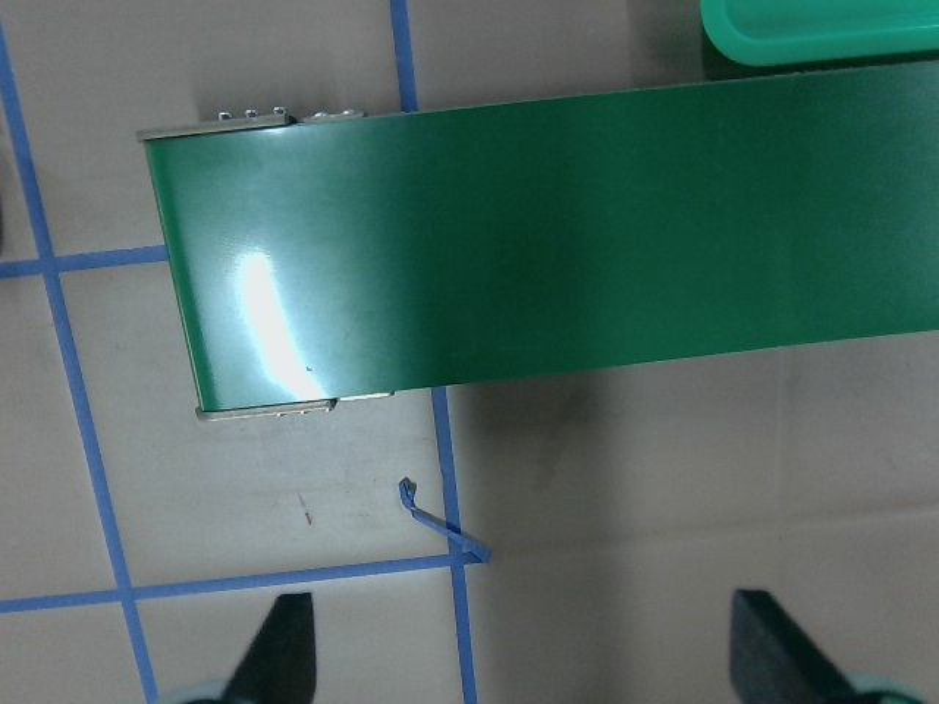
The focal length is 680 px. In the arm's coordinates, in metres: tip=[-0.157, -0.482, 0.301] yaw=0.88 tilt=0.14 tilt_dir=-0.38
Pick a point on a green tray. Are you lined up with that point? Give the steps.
Green tray: pixel (760, 33)
Going straight down, the gripper lands at: (477, 360)
Error right in the image ≈ 0.180 m
Error up in the image ≈ 0.189 m
Image right, in the arm's axes = (cos(yaw), sin(yaw)) = (cos(0.88), sin(0.88)) = (0.637, 0.771)
Image up, in the arm's axes = (-sin(yaw), cos(yaw)) = (-0.771, 0.637)
Move = error right × image right + error up × image up = 0.180 × (0.637, 0.771) + 0.189 × (-0.771, 0.637) = (-0.031, 0.259) m
Target = tip + move = (-0.157, -0.482) + (-0.031, 0.259) = (-0.188, -0.223) m
Length of the move = √((-0.031)² + 0.259²) = 0.261 m
Lined up (within 0.02 m)? 0.261 ≥ 0.02, so no
